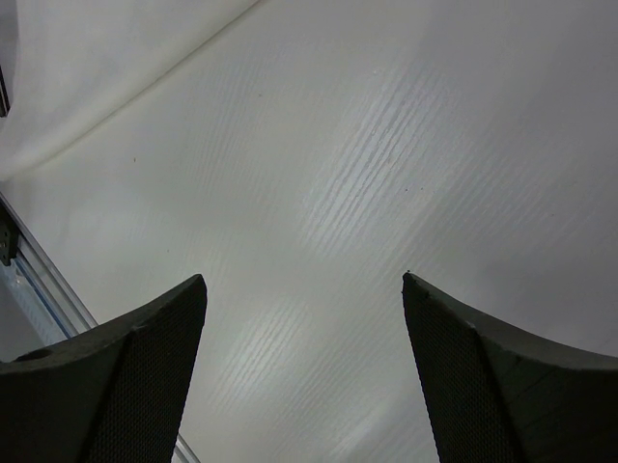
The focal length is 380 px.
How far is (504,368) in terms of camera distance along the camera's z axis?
0.246ft

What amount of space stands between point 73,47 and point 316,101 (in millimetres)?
264

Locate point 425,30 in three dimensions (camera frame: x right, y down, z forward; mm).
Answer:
(54, -93, 172)

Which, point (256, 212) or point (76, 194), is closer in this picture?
point (256, 212)

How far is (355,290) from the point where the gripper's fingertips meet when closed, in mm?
76

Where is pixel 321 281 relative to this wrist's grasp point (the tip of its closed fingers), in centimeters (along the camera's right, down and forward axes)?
(1.0, 0.9, 8.1)

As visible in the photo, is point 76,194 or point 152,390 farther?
point 76,194

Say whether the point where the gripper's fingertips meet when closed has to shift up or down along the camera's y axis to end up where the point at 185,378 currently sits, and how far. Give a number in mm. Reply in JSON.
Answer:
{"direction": "down", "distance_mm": 29}

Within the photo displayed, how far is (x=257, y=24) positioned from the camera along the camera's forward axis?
223mm

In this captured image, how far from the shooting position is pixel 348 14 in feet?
0.63

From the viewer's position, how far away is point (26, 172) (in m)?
0.44

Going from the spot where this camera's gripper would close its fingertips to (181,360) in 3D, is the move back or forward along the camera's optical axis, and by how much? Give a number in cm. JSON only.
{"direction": "back", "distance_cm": 2.7}

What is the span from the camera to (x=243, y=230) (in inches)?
10.18

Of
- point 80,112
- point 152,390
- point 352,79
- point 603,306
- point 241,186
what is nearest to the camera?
point 152,390

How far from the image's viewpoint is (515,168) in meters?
0.16

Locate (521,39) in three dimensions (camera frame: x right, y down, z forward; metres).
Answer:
(0.088, -0.079, 0.153)

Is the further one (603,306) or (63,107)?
(63,107)

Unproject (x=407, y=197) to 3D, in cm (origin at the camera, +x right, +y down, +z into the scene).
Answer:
(5.1, -1.8, 19.1)

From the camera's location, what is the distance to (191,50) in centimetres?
25.5

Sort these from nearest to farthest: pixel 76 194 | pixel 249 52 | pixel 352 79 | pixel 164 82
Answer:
pixel 352 79
pixel 249 52
pixel 164 82
pixel 76 194

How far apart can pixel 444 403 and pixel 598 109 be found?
12.6 centimetres

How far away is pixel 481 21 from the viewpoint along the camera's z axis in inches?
6.29

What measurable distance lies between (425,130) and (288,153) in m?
0.08

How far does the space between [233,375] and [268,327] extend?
63 millimetres

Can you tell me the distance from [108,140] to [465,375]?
34.1 cm

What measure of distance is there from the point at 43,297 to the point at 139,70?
349 mm

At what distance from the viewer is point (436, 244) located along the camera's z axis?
187 mm
